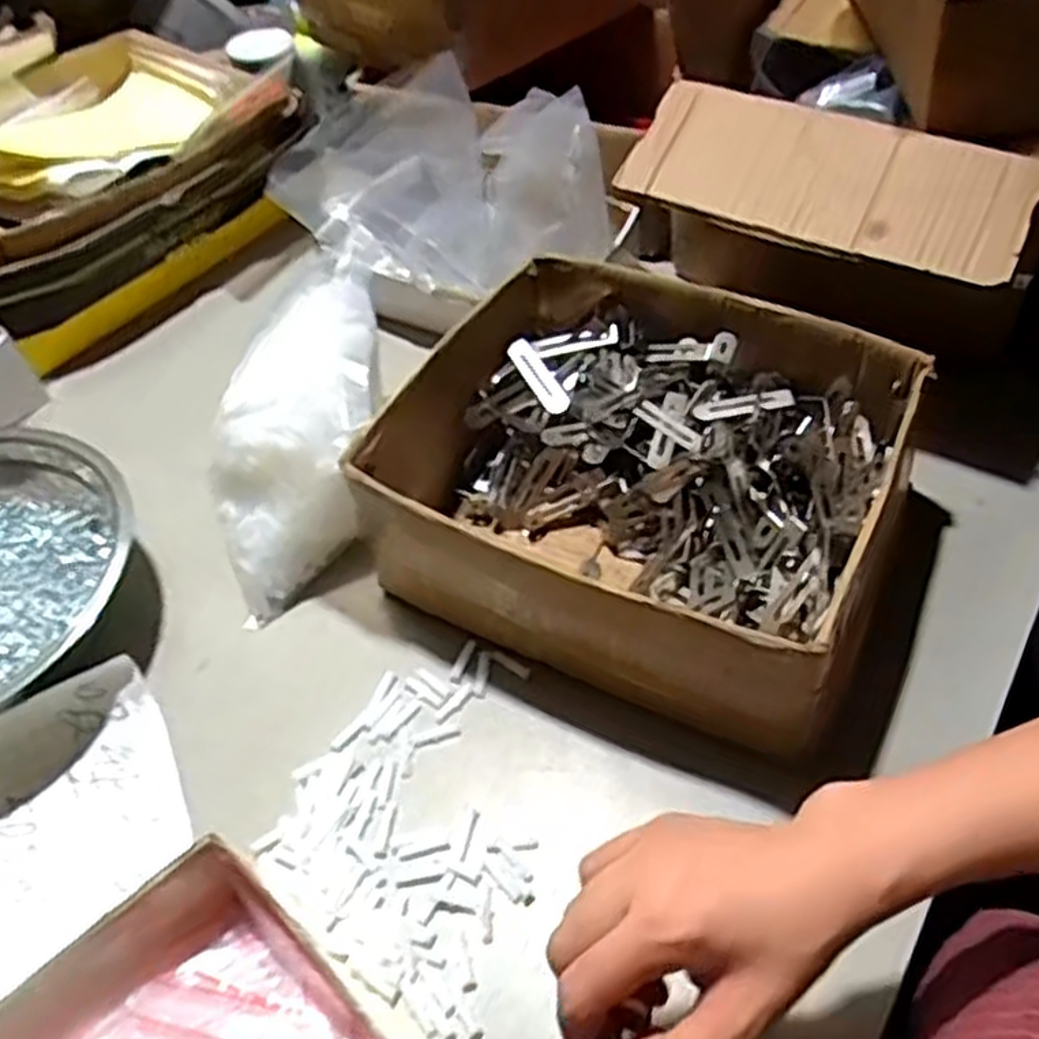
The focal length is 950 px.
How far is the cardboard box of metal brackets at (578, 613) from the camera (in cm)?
64.1
